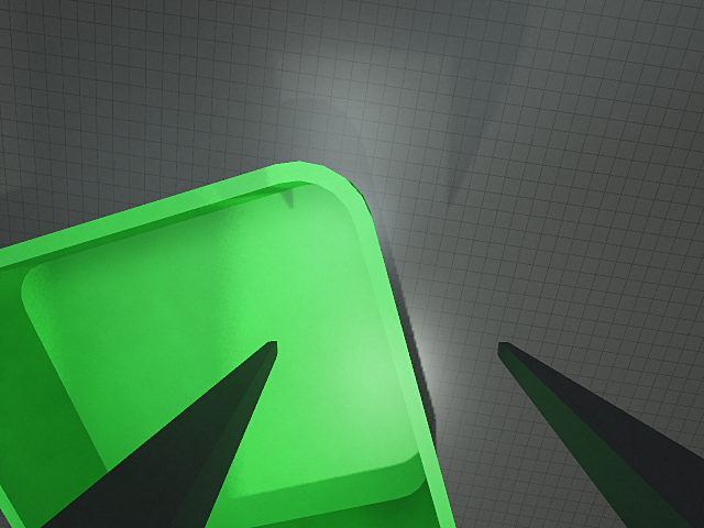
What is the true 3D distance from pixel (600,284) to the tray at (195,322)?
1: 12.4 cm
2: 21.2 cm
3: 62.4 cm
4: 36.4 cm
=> 2
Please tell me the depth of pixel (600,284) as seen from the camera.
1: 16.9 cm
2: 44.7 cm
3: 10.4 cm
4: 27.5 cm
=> 1
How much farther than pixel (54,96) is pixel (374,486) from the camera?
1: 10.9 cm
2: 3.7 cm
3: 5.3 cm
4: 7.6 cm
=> 2
